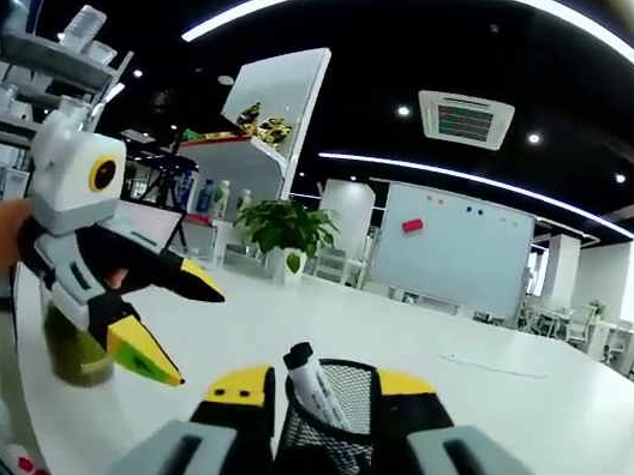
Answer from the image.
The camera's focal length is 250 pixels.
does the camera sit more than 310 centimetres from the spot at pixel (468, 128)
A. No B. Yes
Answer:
A
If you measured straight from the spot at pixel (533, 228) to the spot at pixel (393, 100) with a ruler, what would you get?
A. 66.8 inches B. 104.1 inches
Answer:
B
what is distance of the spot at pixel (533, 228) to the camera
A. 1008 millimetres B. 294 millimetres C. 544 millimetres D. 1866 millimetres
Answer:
A
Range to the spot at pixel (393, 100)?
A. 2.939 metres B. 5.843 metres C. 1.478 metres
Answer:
A
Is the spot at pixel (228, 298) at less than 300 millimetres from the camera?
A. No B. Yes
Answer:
A
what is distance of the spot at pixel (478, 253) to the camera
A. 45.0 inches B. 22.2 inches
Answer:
A
